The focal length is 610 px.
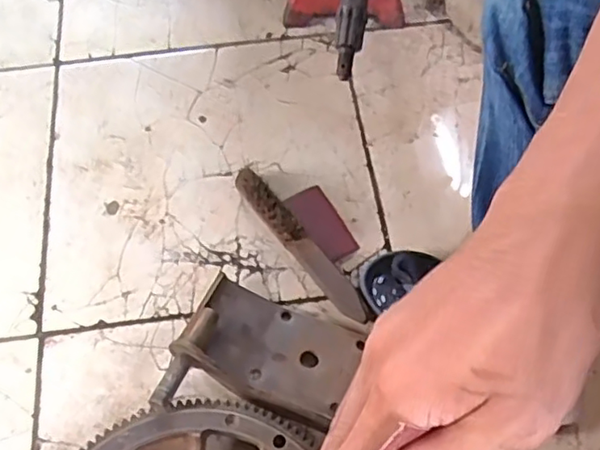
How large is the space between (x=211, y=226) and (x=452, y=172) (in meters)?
0.309

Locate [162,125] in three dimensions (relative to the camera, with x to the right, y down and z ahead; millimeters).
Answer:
(-181, -131, 811)

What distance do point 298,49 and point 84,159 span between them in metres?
0.331

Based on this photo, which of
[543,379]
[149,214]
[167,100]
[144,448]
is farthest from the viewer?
[167,100]

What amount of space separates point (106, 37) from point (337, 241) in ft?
1.492

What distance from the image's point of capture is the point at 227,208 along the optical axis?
753 mm

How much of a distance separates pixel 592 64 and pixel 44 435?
610 mm

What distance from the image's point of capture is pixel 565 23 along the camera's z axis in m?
0.317

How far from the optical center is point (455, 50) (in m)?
0.879

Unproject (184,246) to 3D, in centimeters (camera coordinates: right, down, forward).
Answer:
(-13.8, 2.6, 73.0)

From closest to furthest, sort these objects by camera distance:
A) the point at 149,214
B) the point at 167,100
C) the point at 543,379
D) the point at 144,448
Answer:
the point at 543,379
the point at 144,448
the point at 149,214
the point at 167,100

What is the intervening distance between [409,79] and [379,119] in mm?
88

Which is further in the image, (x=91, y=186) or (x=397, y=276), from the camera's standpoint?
(x=91, y=186)

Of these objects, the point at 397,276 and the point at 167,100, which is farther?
the point at 167,100

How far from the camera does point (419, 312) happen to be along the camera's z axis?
22.7 centimetres

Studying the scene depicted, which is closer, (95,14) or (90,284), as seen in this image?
(90,284)

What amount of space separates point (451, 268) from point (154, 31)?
762 millimetres

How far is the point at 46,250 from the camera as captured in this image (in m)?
0.728

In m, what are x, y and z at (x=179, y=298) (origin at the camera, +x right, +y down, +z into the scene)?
(-0.138, 0.084, 0.699)

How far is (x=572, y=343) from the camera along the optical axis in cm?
20.6

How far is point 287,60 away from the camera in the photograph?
2.836 feet

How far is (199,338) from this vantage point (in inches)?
24.50

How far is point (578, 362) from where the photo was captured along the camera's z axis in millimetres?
206
